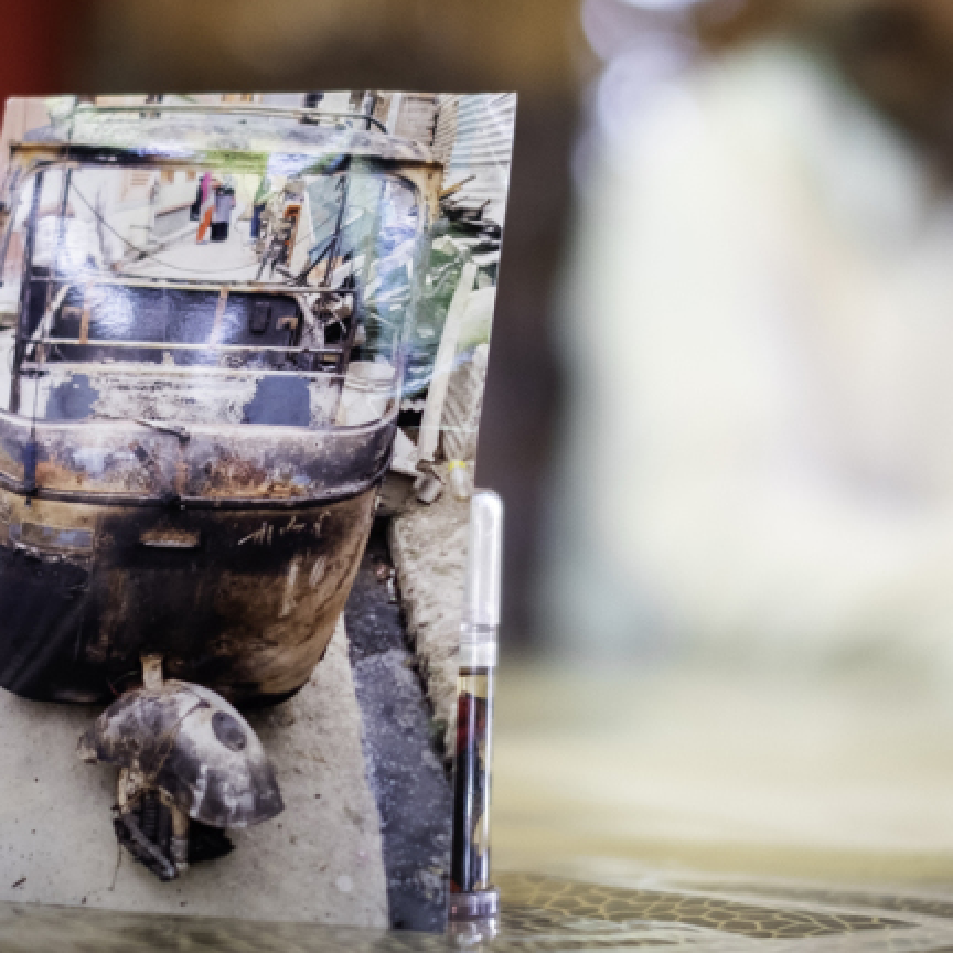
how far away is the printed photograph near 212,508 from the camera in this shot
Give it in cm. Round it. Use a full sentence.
The printed photograph near 212,508 is at a depth of 36 cm.
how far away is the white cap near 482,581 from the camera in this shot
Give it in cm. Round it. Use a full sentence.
The white cap near 482,581 is at a depth of 36 cm.
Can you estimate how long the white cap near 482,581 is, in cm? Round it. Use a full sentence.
The real-world length of the white cap near 482,581 comes to approximately 3 cm.
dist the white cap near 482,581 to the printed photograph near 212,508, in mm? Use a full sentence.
The vector from the white cap near 482,581 to the printed photograph near 212,508 has a length of 51 mm.
